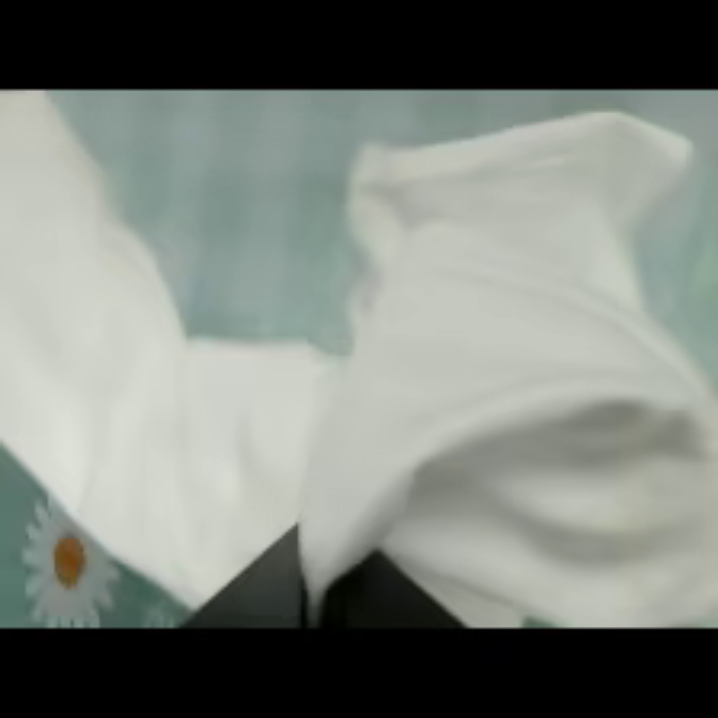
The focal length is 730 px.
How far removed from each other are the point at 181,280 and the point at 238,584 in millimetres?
382

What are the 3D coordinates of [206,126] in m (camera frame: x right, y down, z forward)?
(-0.068, -0.176, 0.475)

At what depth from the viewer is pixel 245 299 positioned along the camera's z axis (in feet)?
1.58

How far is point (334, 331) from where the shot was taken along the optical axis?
450mm

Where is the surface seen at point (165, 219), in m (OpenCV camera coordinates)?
(-0.102, -0.125, 0.511)

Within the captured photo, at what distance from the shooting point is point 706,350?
0.34 m

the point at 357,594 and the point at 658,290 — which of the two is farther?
the point at 658,290

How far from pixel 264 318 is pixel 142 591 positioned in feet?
0.76

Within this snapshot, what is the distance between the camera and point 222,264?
19.37 inches

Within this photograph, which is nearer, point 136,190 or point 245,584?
point 245,584

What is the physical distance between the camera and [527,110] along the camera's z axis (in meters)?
0.38

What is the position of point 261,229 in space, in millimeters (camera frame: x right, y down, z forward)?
(-32, -109, 469)

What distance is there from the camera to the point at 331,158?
0.44 m

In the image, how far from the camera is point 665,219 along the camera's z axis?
0.35 meters

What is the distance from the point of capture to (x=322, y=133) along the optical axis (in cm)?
43.6

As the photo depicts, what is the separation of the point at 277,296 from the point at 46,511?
0.29m

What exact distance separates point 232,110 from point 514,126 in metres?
0.18

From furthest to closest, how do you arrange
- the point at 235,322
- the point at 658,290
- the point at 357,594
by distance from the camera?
the point at 235,322 > the point at 658,290 > the point at 357,594

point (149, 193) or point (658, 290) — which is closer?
point (658, 290)

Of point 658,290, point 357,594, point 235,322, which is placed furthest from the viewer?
point 235,322

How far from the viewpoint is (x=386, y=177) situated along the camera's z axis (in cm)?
42.6

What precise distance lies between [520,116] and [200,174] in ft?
0.69

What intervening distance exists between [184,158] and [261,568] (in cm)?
39.5
